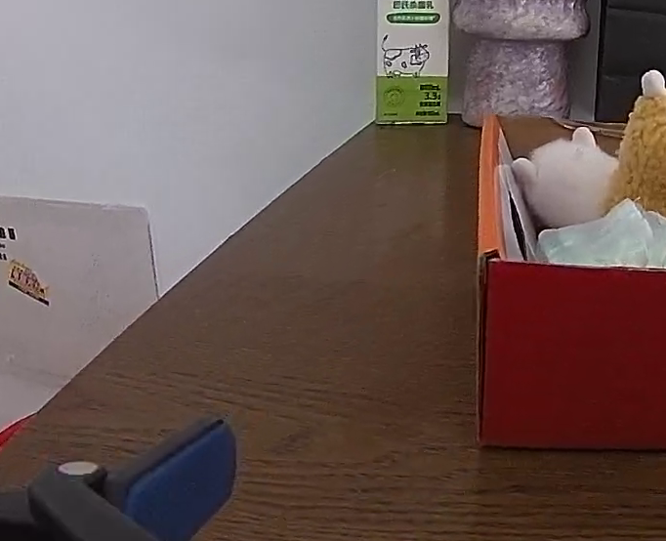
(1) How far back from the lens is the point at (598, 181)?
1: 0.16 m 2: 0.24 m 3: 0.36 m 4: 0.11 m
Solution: 3
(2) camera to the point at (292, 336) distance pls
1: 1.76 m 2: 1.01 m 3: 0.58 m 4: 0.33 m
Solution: 4
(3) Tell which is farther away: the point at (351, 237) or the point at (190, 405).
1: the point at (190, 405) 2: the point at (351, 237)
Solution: 2
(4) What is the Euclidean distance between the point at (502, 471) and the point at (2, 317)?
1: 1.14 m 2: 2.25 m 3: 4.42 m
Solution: 1
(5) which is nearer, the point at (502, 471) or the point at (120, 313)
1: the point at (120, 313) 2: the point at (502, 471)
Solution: 2
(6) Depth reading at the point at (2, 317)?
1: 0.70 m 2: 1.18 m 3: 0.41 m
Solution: 2
